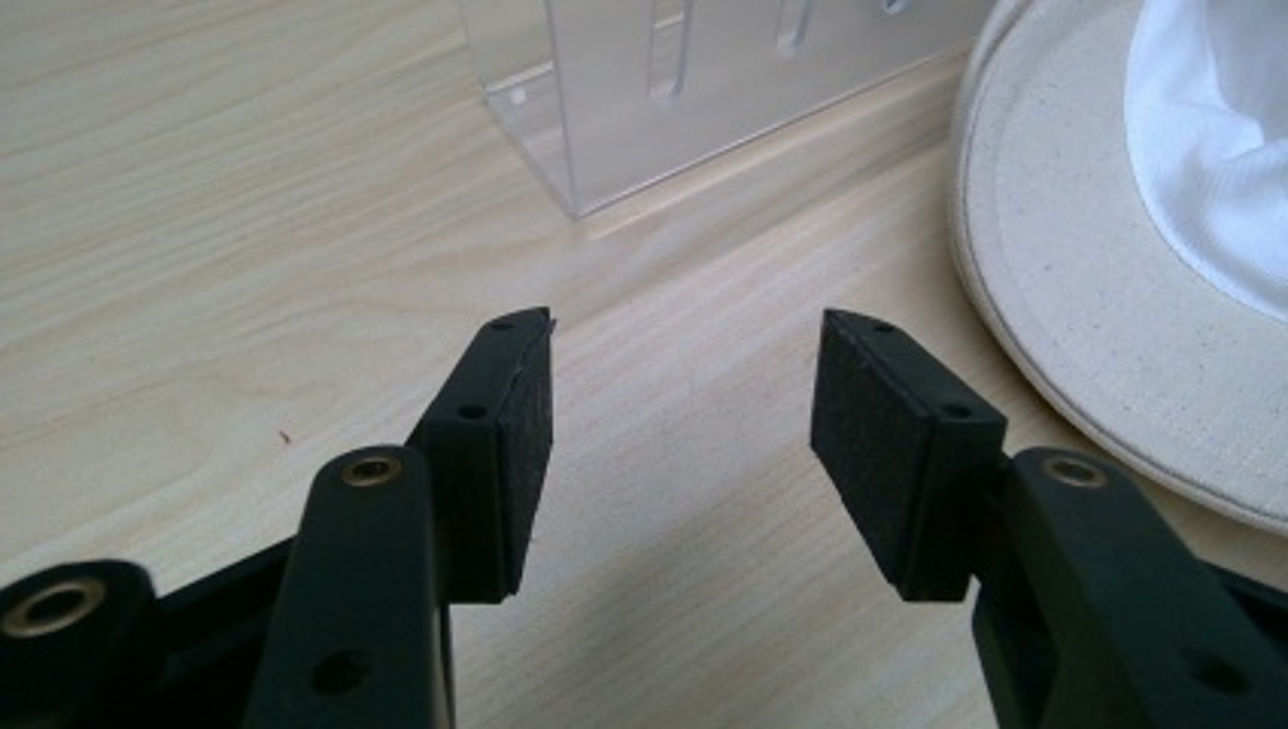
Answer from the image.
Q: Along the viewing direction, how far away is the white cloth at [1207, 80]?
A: 17.0 cm
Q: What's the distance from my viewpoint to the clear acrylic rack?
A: 15.2 cm
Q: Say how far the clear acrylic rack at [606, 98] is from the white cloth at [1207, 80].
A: 15.7 cm
